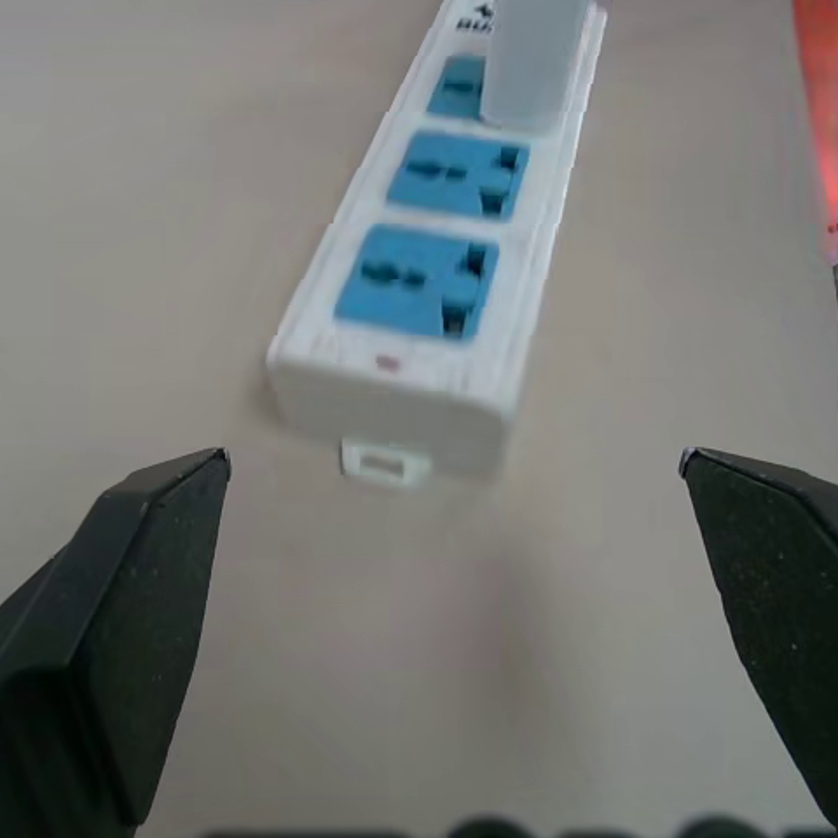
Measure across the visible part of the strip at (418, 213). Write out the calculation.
Actual span ~ 5.3 cm
Opposite edges: (344, 196), (551, 244)
Span in pixels = sqrt((551 - 344)**2 + (244 - 196)**2) = 212 px
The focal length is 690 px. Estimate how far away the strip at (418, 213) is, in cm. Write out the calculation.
Distance = focal length * actual span / span in pixels = 690 * 5.3 / 212 = 17.2 cm
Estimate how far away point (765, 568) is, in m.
0.081
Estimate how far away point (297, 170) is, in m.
0.225
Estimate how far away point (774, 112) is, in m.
0.242
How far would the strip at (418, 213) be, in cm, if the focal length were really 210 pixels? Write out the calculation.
Distance = focal length * actual span / span in pixels = 210 * 5.3 / 212 = 5.2 cm
